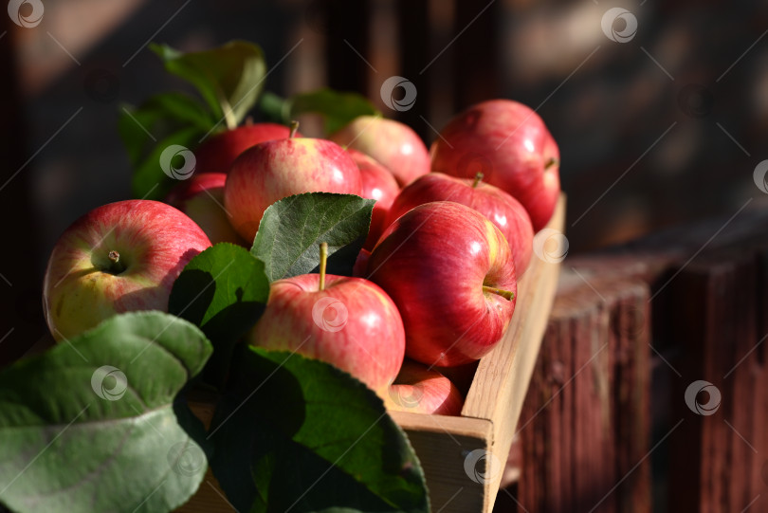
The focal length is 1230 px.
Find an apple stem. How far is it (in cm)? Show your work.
Position in the image: (322, 265)
Edges: (321, 289), (324, 242)
Apparent size = √((324 − 321)² + (289 − 242)²) = 47 px
True size ≈ 2.0 cm
Distance from the camera = focal length × true size / apparent size = 1230 × 2.0 / 47 = 52.3 cm
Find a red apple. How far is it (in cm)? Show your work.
Position in the image: (117, 263)
Edges: (45, 308), (191, 219)
Apparent size = √((191 − 45)² + (308 − 219)²) = 171 px
True size ≈ 7.3 cm
Distance from the camera = focal length × true size / apparent size = 1230 × 7.3 / 171 = 52.5 cm
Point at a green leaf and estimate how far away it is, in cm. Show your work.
Position in the image: (311, 442)
Edges: (218, 408), (425, 485)
Apparent size = √((425 − 218)² + (485 − 408)²) = 221 px
True size ≈ 8.3 cm
Distance from the camera = focal length × true size / apparent size = 1230 × 8.3 / 221 = 46.2 cm
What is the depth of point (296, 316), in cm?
49.0
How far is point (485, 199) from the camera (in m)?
0.599
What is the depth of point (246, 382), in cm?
47.9
